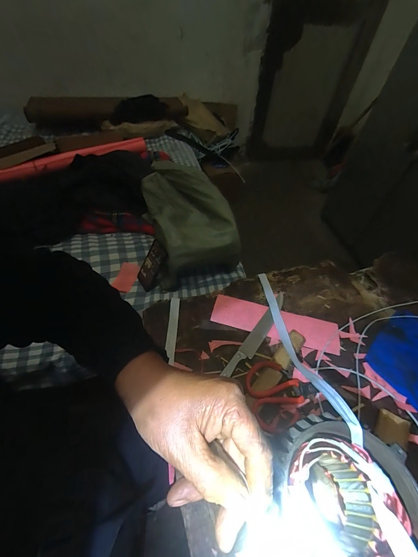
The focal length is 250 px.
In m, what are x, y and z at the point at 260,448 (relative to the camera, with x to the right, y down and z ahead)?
(0.038, 0.124, 0.181)

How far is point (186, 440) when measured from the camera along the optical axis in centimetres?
18.2

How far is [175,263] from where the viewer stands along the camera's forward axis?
28.85 inches

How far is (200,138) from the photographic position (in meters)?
1.713

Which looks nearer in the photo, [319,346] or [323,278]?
[319,346]

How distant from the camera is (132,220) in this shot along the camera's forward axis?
3.190 feet

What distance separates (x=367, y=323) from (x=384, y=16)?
2.450 metres

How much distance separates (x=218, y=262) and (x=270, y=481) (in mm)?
678

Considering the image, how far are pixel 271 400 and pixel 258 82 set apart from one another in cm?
220.0

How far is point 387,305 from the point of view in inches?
22.80

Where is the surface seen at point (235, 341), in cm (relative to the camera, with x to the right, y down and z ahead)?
(5.3, 12.8, 50.4)

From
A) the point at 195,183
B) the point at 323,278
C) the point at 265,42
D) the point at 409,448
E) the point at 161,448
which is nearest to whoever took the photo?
the point at 161,448

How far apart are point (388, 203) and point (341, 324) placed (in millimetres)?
1188

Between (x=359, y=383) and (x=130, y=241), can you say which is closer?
(x=359, y=383)

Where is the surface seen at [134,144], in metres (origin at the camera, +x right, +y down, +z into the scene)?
(-0.343, -0.621, 1.148)

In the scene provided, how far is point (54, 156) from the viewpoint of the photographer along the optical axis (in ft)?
3.478

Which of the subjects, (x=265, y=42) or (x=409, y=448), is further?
(x=265, y=42)

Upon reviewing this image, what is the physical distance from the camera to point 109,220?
0.978 meters

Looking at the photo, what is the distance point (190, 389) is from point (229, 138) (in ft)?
6.418

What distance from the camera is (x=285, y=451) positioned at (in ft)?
0.866

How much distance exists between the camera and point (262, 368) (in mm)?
467

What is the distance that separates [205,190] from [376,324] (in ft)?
2.091

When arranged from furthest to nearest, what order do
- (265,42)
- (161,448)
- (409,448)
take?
(265,42), (409,448), (161,448)
